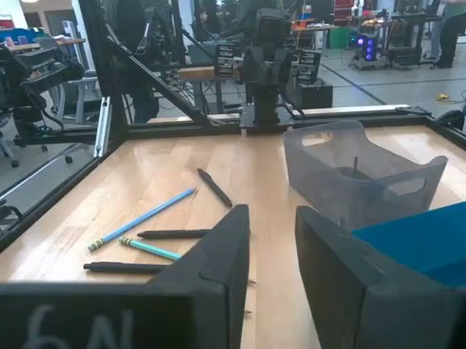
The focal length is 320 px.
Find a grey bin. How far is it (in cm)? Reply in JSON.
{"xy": [369, 188], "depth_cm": 33.5}
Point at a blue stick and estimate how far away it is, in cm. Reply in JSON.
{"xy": [155, 211], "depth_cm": 45.0}
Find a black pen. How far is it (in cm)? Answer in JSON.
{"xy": [205, 175], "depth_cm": 54.2}
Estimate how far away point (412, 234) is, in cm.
29.1
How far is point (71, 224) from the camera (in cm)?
44.1
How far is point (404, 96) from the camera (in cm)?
375.7
